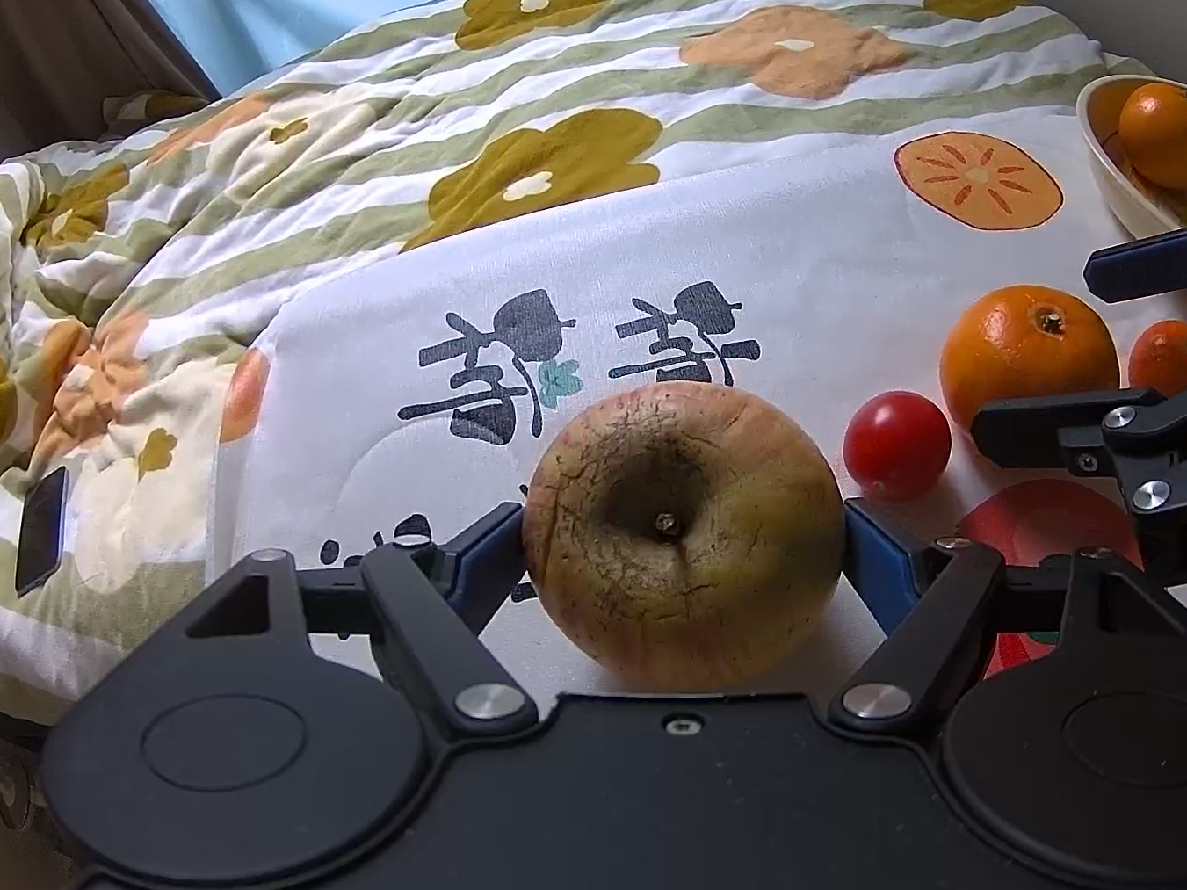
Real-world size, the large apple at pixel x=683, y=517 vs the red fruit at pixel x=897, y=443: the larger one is the large apple.
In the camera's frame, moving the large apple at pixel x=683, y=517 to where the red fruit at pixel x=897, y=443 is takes 0.060 m to the right, 0.008 m up and 0.051 m forward.
